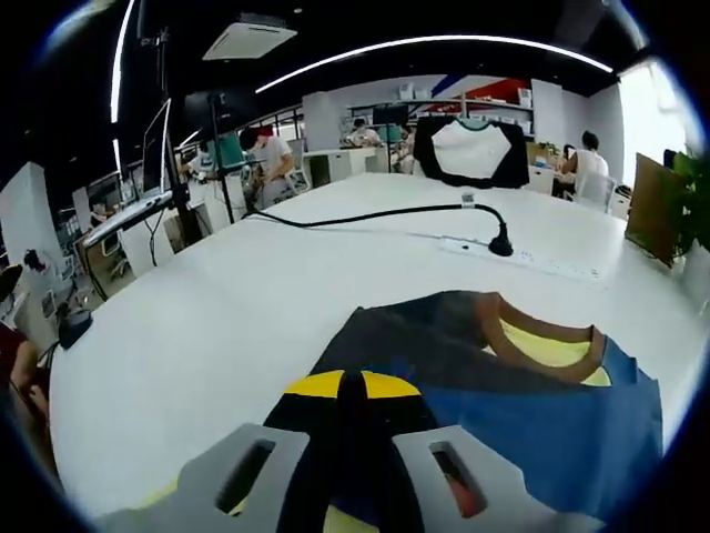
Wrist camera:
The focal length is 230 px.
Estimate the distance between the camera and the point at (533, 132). ~2.828 m
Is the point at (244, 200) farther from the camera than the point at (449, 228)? Yep
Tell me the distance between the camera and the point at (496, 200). ~0.519 m
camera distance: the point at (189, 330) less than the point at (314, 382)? Nope
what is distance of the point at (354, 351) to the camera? ~0.159 m
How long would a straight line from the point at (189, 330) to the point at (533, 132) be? ~5.074 m
